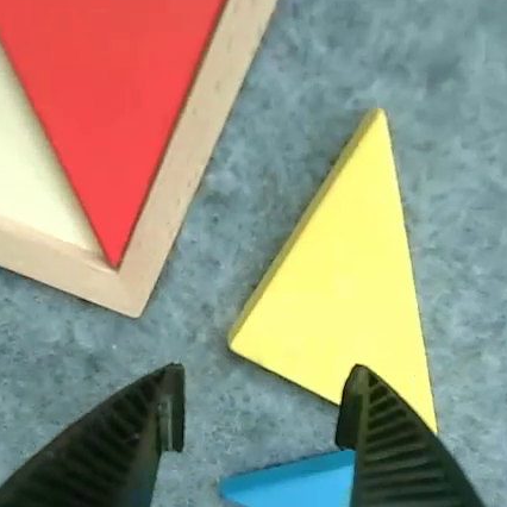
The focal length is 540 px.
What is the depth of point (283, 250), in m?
0.136
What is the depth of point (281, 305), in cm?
13.7
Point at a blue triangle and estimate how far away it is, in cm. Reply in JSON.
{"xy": [305, 493], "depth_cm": 15.5}
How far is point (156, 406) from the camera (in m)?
0.107
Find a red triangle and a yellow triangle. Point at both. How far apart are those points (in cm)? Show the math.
Red triangle: at (104, 62), depth ~ 11.6 cm
Yellow triangle: at (331, 308), depth ~ 13.7 cm
Offset across the image ~ 7.6 cm
Depth offset = 13.7 - 11.6 = 2.1 cm
Distance = sqrt(offset across the image**2 + depth offset**2) = sqrt(7.6**2 + 2.1**2) = 7.9 cm
